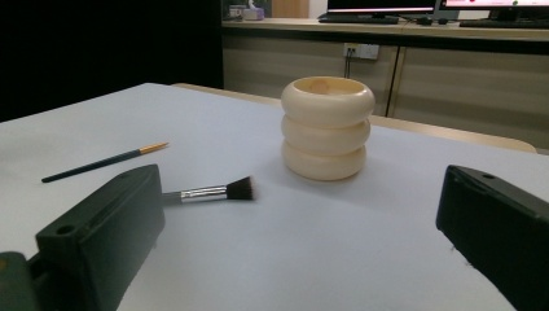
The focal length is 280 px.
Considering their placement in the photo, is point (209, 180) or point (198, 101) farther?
point (198, 101)

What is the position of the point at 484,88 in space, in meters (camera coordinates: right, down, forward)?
(0.986, -0.307, 1.305)

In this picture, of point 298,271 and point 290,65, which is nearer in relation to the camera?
point 298,271

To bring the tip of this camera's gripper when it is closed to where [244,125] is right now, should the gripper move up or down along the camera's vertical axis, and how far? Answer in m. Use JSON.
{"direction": "up", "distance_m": 0.056}

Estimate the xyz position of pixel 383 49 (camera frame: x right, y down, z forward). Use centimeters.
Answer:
(55.7, -53.0, 142.0)

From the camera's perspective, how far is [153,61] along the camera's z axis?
4.197 feet

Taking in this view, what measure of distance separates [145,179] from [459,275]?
9.27 inches

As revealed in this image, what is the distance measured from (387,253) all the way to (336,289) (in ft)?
0.193

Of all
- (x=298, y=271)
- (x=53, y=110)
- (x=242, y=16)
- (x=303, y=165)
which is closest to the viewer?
(x=298, y=271)

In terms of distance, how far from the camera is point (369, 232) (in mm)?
251

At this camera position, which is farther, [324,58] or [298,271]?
[324,58]

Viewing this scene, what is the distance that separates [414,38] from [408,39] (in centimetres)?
2.1

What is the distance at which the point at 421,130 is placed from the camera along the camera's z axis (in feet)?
1.629

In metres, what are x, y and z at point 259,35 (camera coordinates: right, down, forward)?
(-0.067, -0.554, 1.309)

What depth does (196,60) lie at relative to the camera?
146.1 cm

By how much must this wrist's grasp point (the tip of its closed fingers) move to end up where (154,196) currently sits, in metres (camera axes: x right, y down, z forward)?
(-0.043, 0.006, -0.031)

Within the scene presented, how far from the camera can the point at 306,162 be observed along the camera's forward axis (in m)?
0.314

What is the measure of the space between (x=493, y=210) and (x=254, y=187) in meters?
0.260

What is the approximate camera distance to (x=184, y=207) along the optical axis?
0.928ft

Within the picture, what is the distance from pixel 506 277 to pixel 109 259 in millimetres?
89

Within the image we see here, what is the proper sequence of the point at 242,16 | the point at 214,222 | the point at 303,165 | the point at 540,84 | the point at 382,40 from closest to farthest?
the point at 214,222, the point at 303,165, the point at 382,40, the point at 540,84, the point at 242,16

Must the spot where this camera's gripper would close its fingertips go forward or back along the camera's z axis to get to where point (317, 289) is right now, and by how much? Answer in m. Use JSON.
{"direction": "forward", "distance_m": 0.089}

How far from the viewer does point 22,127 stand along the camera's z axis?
0.464 meters

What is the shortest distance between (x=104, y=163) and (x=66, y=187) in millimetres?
51

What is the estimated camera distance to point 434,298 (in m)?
0.194

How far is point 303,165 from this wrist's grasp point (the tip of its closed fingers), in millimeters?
207

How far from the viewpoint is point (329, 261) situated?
22.4cm
